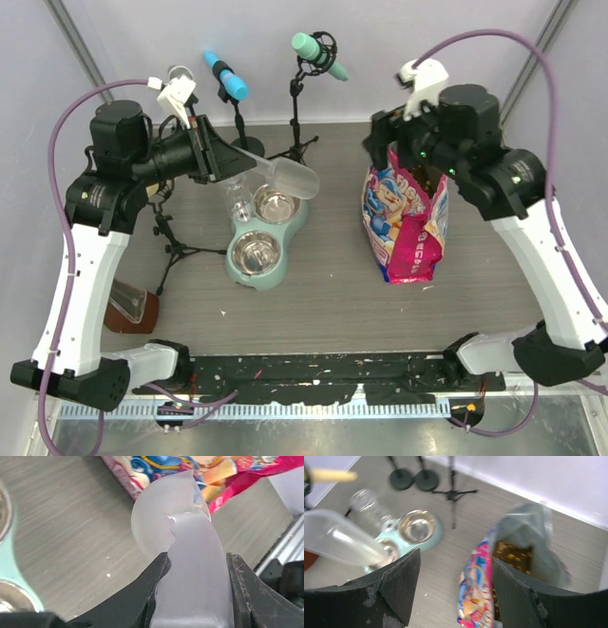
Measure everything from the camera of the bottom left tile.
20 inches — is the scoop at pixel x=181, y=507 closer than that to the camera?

yes

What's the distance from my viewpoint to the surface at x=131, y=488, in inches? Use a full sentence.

The depth of the surface at x=131, y=488 is 21.9 inches.

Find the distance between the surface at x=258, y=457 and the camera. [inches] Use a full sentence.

From the lens, the surface at x=258, y=457 is about 17.4 inches away.

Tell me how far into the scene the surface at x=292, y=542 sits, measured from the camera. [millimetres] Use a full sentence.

The surface at x=292, y=542 has a depth from the camera of 839 millimetres.

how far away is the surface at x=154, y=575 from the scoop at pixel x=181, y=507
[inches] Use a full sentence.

A string stretched from the scoop at pixel x=181, y=507 to the surface at x=154, y=575 would measure 3.1 inches.

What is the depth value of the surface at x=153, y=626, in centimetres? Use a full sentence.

The estimated depth of the surface at x=153, y=626 from the camera is 8.8 centimetres.

